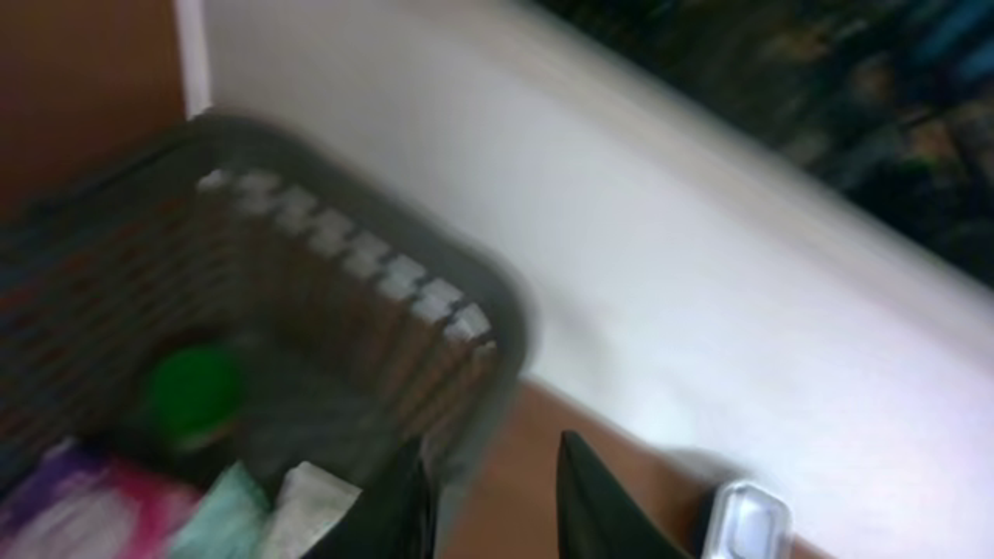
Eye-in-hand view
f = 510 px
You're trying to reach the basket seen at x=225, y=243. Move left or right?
left
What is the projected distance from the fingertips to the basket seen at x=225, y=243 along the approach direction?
roughly 13.6 in
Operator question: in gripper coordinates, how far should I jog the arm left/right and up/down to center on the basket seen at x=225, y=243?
left: 9.6 in / down: 3.7 in
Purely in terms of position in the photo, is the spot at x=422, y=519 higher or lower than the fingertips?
lower
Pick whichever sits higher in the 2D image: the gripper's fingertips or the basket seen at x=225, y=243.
the basket seen at x=225, y=243
